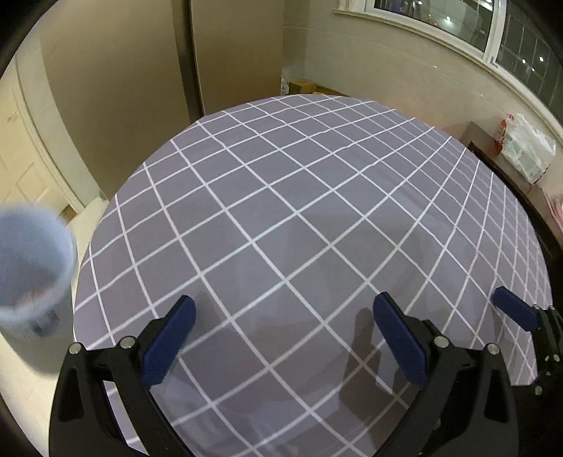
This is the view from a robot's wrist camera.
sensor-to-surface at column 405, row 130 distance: 24.4 cm
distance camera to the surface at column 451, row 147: 24.2 cm
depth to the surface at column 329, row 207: 15.6 cm
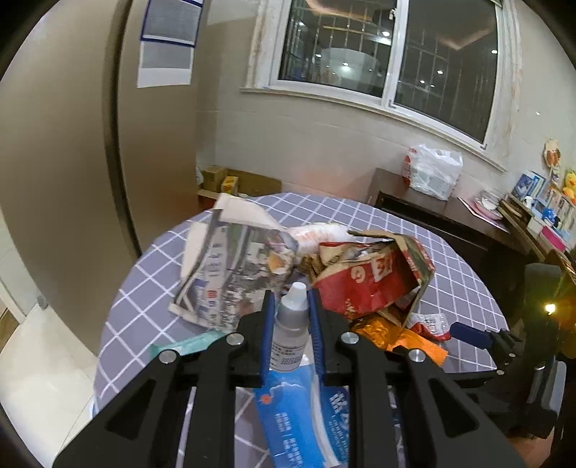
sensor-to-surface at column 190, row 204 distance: 106.2 cm
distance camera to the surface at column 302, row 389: 13.5 cm
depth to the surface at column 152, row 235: 83.1 cm
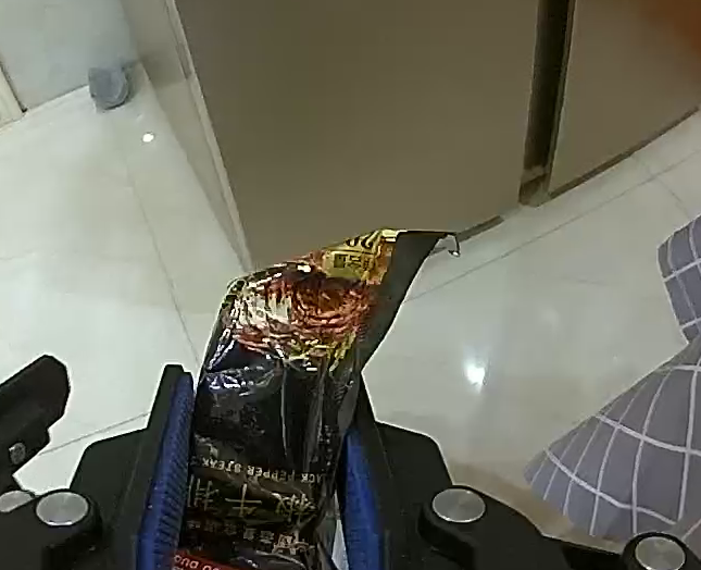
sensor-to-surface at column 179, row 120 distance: 95.3 cm
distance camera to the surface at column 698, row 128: 110.5 cm
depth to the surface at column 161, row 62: 86.3 cm
